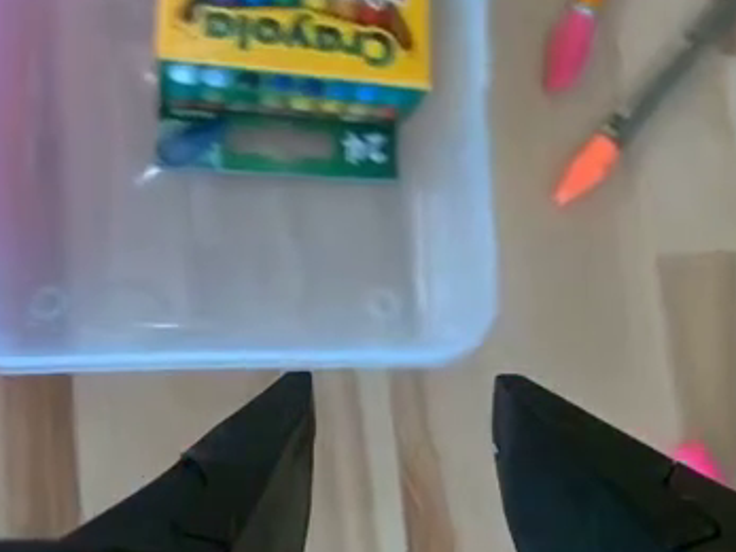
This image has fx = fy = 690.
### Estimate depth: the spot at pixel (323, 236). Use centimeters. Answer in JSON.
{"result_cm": 20}

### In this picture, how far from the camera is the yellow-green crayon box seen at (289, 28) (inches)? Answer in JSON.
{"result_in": 7}

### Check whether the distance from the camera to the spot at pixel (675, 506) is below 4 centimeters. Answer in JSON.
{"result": false}

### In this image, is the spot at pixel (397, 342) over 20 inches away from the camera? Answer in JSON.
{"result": false}

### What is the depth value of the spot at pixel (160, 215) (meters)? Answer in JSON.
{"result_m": 0.19}

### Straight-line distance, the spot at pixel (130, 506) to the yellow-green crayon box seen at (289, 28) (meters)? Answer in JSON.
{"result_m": 0.14}

